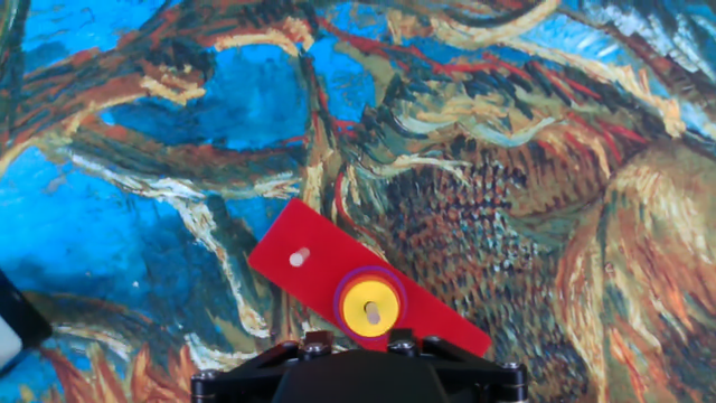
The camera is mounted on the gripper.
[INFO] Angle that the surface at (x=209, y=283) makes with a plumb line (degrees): 90
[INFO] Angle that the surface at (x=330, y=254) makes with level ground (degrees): 1
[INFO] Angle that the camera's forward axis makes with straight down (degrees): 2
